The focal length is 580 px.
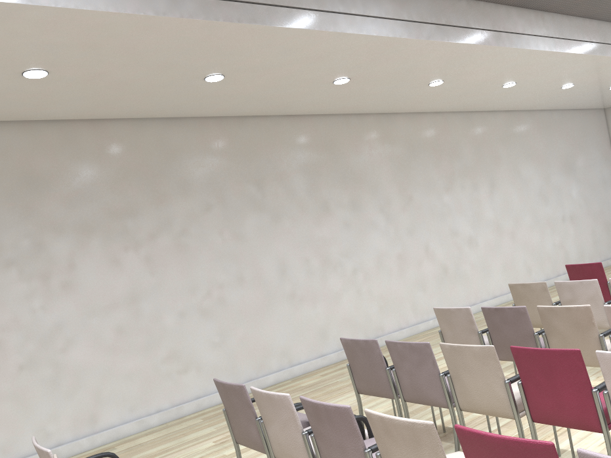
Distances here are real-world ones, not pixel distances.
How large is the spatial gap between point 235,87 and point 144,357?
10.4 ft

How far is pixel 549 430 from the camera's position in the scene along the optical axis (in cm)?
446

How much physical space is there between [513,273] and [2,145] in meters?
8.67

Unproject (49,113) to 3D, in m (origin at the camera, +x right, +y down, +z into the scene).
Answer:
(-2.62, -1.19, 5.93)

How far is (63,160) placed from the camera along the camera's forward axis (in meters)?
6.27

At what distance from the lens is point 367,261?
8718 mm

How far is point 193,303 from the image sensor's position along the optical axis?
22.9ft

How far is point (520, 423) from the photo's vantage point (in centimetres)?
376

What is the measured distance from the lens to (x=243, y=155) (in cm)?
764

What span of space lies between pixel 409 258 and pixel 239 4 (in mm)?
5638

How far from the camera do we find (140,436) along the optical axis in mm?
6176

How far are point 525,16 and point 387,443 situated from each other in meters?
5.88

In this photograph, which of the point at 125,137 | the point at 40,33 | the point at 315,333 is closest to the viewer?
the point at 40,33

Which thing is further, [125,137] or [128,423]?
[125,137]

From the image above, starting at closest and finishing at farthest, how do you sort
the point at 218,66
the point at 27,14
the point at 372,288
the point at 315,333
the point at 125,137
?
the point at 27,14 → the point at 218,66 → the point at 125,137 → the point at 315,333 → the point at 372,288

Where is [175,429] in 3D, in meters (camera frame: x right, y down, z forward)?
(-1.40, 2.15, 6.22)

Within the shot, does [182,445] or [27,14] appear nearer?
[27,14]

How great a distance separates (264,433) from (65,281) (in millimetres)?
3344

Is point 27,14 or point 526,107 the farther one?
point 526,107

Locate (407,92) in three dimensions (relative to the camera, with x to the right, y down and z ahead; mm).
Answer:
(1407, -1881, 8031)

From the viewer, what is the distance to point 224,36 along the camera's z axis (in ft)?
15.5

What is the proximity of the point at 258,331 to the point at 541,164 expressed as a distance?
7.37 metres

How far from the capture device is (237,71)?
5.69 metres
